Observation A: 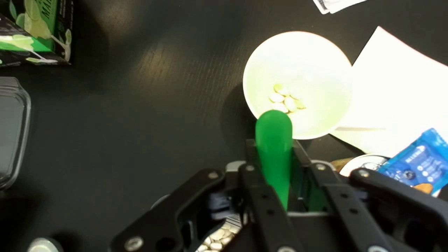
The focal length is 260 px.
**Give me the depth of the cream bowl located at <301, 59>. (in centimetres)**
Roughly 28.8 centimetres.

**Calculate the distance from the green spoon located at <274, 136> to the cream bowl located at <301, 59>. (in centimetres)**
Roughly 17.2 centimetres.

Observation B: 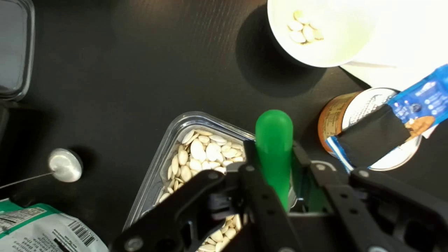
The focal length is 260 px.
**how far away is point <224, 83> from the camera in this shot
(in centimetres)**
Roughly 31.2 centimetres.

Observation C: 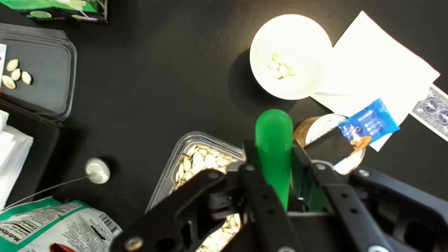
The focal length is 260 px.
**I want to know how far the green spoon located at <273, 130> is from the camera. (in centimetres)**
Roughly 14.7 centimetres.

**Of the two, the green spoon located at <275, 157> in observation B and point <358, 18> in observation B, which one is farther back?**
Point <358, 18> in observation B.

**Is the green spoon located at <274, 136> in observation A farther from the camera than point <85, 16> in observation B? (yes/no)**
No.

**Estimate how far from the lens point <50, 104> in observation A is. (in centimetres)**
Roughly 32.0 centimetres.

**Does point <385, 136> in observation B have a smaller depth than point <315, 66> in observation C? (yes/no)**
Yes.

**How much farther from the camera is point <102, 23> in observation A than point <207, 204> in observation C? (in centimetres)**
22.6 centimetres.

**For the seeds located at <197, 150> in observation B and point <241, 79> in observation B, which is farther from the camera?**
Point <241, 79> in observation B.

